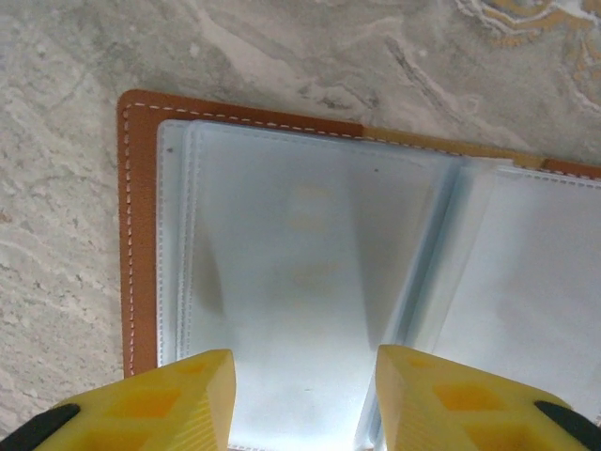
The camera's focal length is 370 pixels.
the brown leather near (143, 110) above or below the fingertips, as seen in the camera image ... Above
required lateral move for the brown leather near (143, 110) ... Left
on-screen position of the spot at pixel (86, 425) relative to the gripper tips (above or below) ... Below
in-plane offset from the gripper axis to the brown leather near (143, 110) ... Left 41 mm, up 59 mm
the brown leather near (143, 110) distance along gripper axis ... 26 mm
